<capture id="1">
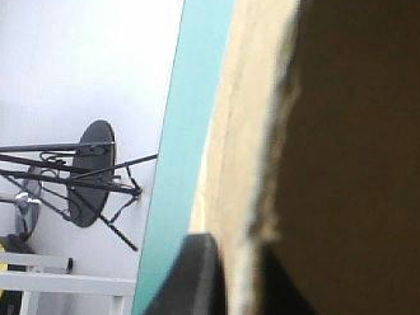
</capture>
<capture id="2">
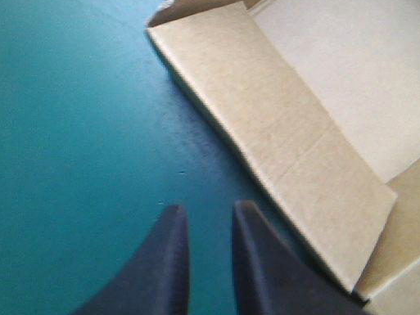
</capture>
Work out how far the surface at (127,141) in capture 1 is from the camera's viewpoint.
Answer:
Estimated at 327 cm.
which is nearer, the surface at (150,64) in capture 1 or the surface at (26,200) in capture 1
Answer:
It looks like the surface at (150,64) in capture 1 is nearer.
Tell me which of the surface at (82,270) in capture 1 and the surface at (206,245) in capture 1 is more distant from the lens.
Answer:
The surface at (82,270) in capture 1 is further.
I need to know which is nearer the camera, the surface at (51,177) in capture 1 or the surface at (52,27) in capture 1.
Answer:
The surface at (51,177) in capture 1 is the nearer one.
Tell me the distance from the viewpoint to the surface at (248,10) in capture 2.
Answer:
31 cm, roughly.
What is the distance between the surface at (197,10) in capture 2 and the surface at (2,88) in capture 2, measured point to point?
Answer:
Straight line: 18 cm.
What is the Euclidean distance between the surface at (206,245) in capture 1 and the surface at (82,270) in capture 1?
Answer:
Looks like 365 cm.
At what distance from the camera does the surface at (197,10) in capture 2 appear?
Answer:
Looks like 25 cm.
